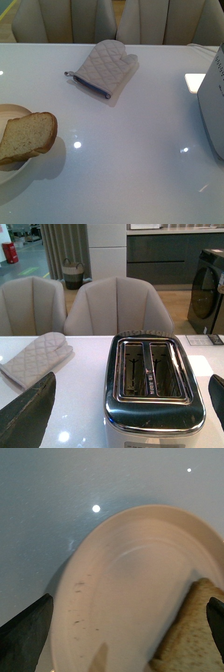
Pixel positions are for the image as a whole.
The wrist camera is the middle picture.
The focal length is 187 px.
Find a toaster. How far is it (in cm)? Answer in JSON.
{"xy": [154, 411], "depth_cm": 25.5}
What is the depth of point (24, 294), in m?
0.94
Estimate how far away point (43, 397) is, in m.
0.08
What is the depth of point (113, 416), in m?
0.25
